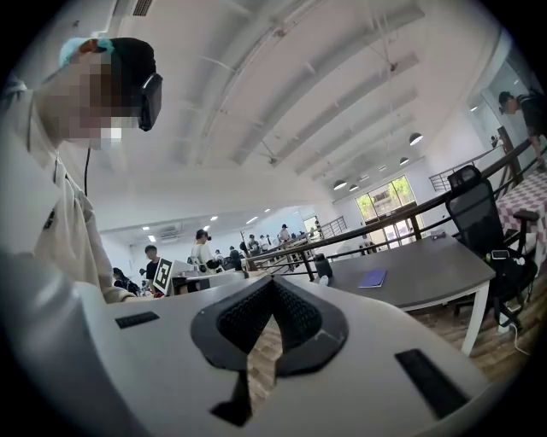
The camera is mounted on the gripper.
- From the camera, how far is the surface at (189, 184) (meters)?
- 2.62 m.
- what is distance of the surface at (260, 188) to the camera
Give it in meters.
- 4.09 m.
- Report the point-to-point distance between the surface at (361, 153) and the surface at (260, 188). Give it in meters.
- 5.29 m.
